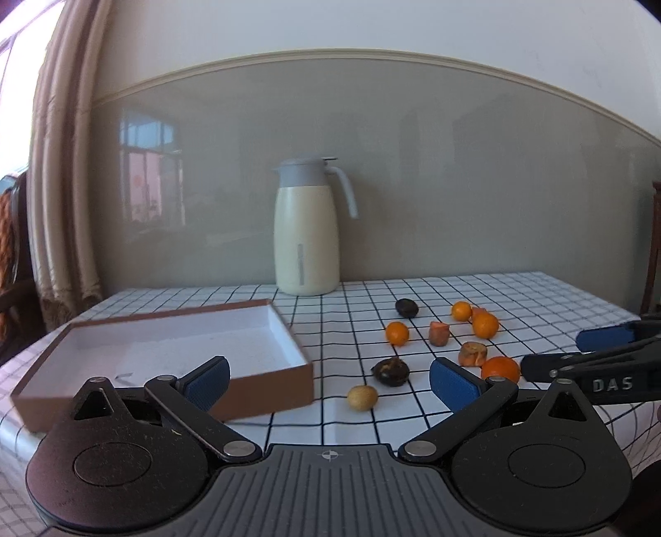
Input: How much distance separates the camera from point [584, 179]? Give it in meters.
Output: 0.670 m
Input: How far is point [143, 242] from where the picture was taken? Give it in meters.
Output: 0.683 m
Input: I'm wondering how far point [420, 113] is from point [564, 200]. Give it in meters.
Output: 0.503 m
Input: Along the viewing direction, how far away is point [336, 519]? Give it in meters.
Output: 0.042 m
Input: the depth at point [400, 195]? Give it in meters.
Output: 0.680 m
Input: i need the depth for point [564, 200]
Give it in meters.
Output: 0.687 m
